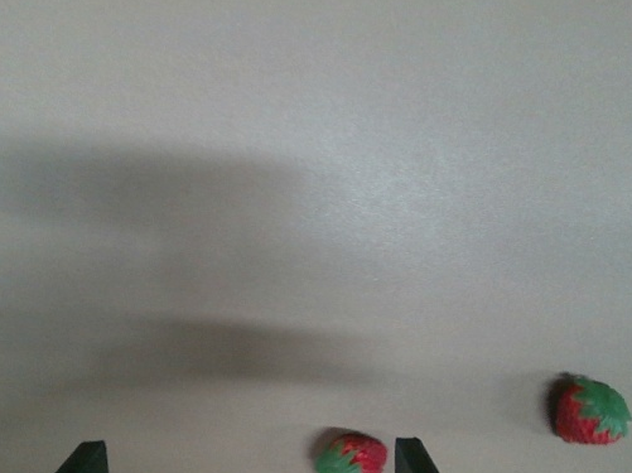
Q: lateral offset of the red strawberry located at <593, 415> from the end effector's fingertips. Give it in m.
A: 0.161 to the right
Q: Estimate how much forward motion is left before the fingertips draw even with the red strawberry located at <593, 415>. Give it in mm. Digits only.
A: 67
